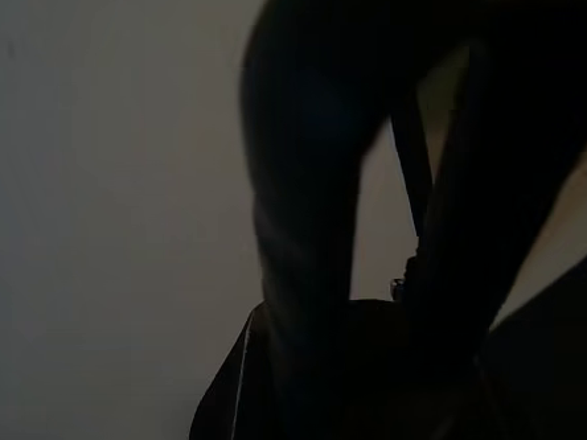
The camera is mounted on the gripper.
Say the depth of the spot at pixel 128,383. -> The z-distance from the camera to the spot at pixel 128,383 is 48.0 cm.
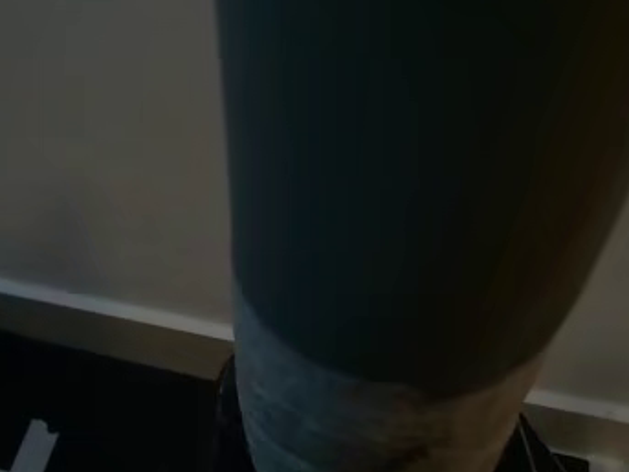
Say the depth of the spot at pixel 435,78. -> The z-distance from the camera to the spot at pixel 435,78 is 5.2 cm.
